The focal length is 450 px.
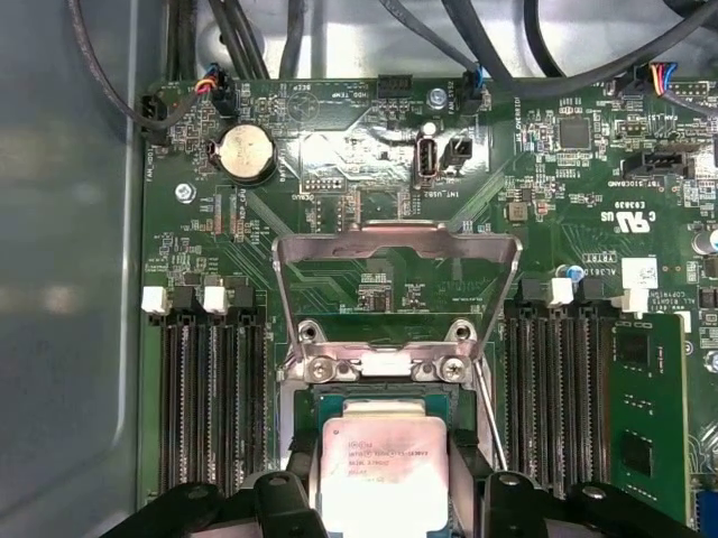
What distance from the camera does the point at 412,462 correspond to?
0.152m

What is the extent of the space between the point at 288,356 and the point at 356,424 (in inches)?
1.31

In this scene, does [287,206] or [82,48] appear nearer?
[82,48]

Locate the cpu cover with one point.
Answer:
(395, 233)

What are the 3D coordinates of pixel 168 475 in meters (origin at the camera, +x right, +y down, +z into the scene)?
(-0.067, 0.072, 0.158)

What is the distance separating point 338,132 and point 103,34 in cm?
8.4

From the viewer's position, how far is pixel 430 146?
0.503 ft

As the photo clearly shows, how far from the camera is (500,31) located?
0.183 metres

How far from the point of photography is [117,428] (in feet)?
0.500

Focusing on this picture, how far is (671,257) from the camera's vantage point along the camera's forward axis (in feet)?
0.535

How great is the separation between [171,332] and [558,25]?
19.7 centimetres

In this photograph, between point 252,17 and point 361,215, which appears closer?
point 361,215

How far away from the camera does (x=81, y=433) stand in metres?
0.133

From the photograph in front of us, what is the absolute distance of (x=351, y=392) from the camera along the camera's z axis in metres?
0.156

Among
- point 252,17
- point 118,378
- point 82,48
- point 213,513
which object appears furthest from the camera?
point 252,17

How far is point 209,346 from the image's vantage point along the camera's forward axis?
0.521 ft

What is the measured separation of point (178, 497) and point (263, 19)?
0.182 metres

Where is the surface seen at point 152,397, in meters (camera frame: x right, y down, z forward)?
(-0.073, 0.044, 0.159)
